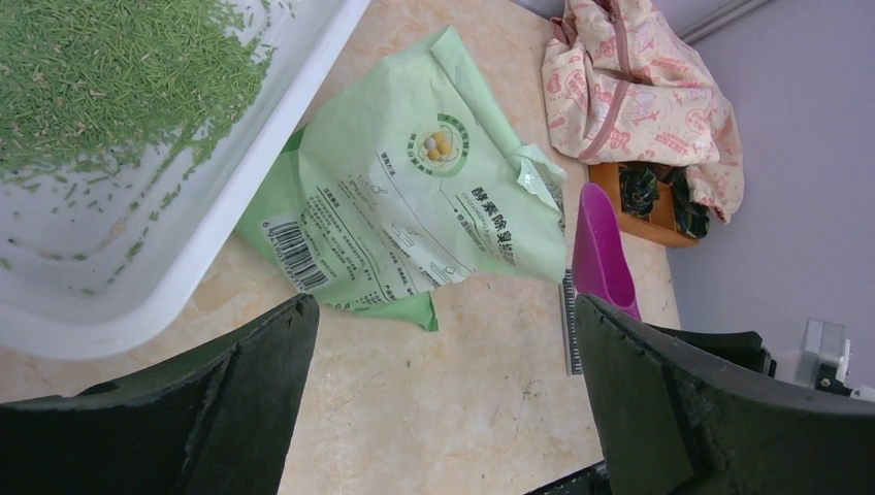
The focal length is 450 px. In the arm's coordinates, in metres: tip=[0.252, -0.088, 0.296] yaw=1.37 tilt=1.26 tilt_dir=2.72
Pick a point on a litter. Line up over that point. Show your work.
Litter: at (115, 72)
Spot straight below the gripper: (252, 360)
Error right in the image ≈ -0.136 m
Error up in the image ≈ 0.212 m
Image right, in the arm's axes = (cos(yaw), sin(yaw)) = (cos(1.37), sin(1.37)) = (0.199, 0.980)
Image up, in the arm's axes = (-sin(yaw), cos(yaw)) = (-0.980, 0.199)
Move = error right × image right + error up × image up = -0.136 × (0.199, 0.980) + 0.212 × (-0.980, 0.199) = (-0.235, -0.091) m
Goal = tip + move = (0.252, -0.088) + (-0.235, -0.091) = (0.017, -0.179) m
Distance to move = √((-0.235)² + (-0.091)²) = 0.252 m
Lined up to begin with (within 0.02 m)? 0.252 ≥ 0.02, so no
